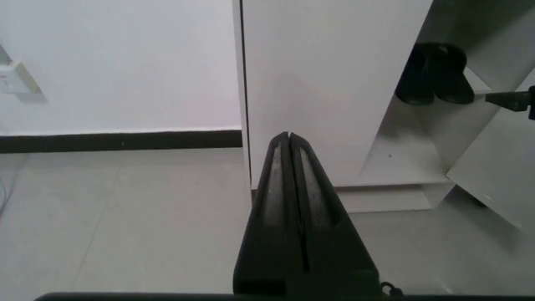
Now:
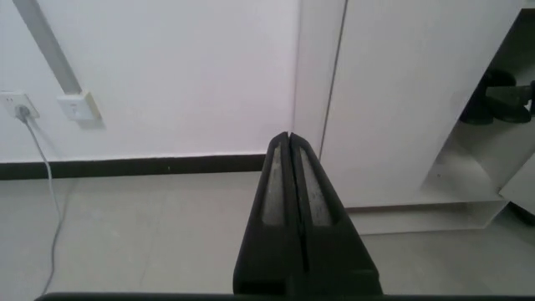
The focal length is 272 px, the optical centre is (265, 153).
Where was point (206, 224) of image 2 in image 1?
[154, 201]
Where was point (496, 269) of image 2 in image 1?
[439, 250]
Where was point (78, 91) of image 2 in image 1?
[8, 62]
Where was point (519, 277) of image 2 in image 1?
[461, 257]
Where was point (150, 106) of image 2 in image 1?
[90, 80]
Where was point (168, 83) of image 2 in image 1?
[105, 55]
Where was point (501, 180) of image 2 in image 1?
[449, 161]
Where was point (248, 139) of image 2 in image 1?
[199, 115]
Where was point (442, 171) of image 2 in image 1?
[394, 152]
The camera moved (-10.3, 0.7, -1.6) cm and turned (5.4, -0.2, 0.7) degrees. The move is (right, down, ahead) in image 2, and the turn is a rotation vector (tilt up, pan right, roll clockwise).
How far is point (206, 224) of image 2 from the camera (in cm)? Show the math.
Same point in image 1: (154, 201)
Lens distortion: small
Without the rotation = (154, 201) rotated by (-5.4, 0.2, -0.7) degrees = (153, 229)
Parallax in x = 153 - 206 = -53 px
Pixels from centre = 153 - 265 = -112 px
Depth = (focal length * move right - pixels from centre * move ahead) / parallax = (272 * (-10.3) - (-112) * (-1.6)) / (-53) = (-2801.6 - 179.2) / (-53) = -2980.8 / (-53) = 56.2 cm
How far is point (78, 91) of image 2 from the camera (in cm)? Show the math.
Same point in image 1: (8, 62)
Lens distortion: small
Without the rotation = (8, 62) rotated by (-5.4, 0.2, -0.7) degrees = (15, 93)
Parallax in x = 15 - 78 = -63 px
Pixels from centre = 15 - 265 = -250 px
Depth = (focal length * move right - pixels from centre * move ahead) / parallax = (272 * (-10.3) - (-250) * (-1.6)) / (-63) = (-2801.6 - 400) / (-63) = -3201.6 / (-63) = 50.8 cm
